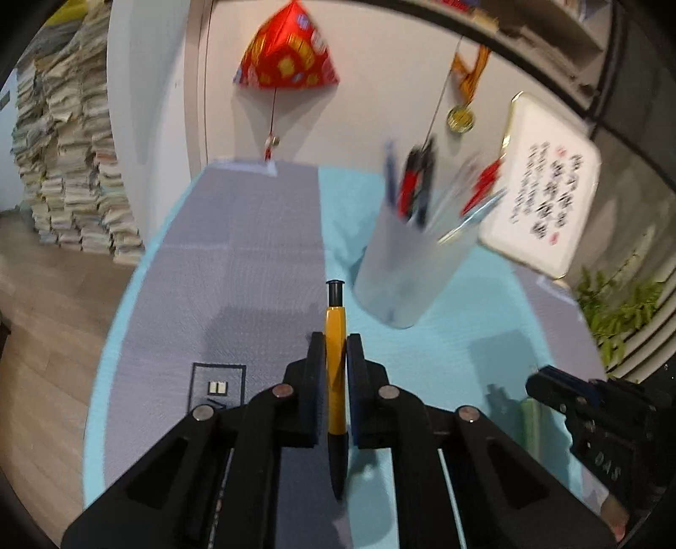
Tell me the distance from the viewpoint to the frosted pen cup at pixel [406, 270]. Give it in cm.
16.7 centimeters.
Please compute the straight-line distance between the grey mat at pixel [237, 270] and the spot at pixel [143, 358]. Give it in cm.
11.1 centimeters.
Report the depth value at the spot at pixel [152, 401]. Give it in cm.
12.7 centimeters.
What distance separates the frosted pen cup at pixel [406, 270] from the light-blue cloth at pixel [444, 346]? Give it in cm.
8.8 centimeters.
